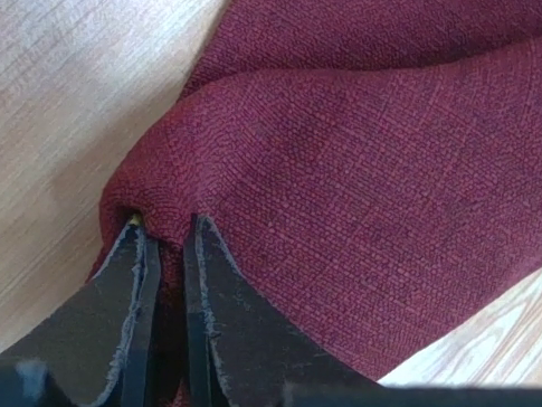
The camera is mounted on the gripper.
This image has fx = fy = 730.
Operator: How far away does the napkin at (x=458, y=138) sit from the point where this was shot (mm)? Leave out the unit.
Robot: 175
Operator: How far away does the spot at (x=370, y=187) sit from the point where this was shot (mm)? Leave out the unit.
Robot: 167
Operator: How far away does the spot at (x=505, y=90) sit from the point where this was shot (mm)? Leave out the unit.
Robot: 179
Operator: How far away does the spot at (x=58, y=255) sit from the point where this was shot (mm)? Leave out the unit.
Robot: 151
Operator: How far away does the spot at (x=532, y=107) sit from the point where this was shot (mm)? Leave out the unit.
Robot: 182
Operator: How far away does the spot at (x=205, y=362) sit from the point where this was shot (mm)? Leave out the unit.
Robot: 79
